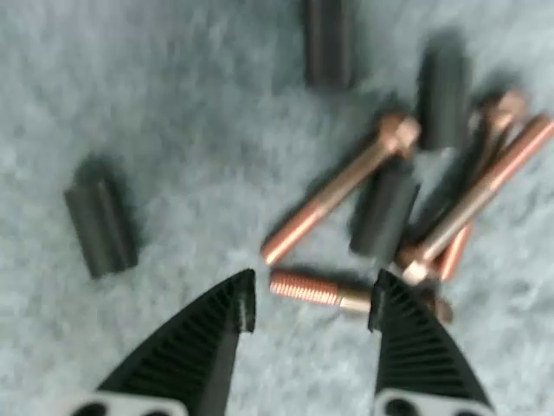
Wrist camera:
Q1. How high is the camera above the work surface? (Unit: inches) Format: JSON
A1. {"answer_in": 6}

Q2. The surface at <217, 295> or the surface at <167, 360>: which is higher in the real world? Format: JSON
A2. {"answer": "surface at <167, 360>"}

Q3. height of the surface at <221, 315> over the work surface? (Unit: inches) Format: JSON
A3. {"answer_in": 2}

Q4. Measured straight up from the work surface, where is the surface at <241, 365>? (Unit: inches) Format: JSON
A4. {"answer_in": 0}

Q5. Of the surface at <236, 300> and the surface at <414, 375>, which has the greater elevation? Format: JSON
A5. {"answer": "surface at <414, 375>"}

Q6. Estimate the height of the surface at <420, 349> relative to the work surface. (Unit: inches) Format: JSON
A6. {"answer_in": 3}

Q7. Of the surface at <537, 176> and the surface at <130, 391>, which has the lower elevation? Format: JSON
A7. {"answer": "surface at <537, 176>"}

